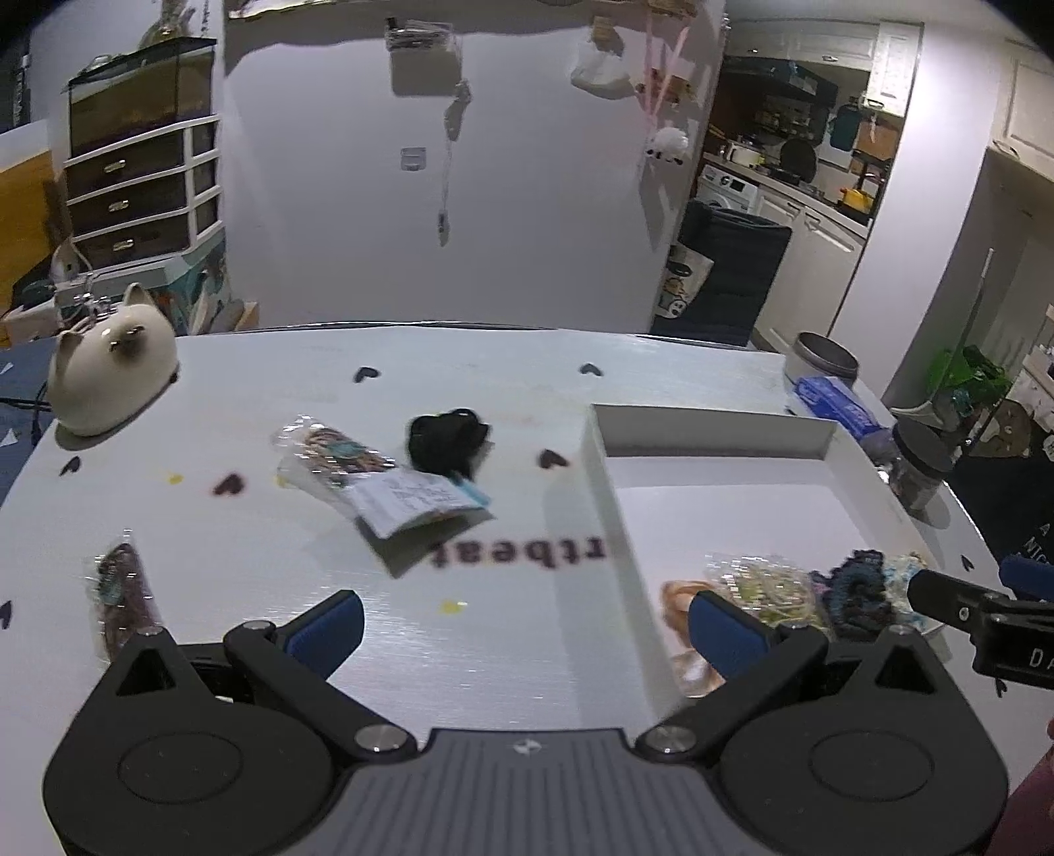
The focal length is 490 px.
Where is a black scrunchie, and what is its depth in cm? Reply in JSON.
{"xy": [448, 438], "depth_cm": 39.4}
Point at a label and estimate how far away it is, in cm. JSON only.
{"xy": [376, 481], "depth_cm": 36.8}
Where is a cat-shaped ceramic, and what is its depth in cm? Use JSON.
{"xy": [109, 373], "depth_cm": 36.4}
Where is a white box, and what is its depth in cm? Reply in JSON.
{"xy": [719, 422], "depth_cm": 46.9}
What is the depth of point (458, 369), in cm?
53.8
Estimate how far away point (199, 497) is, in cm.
36.1
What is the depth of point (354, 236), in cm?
103.2
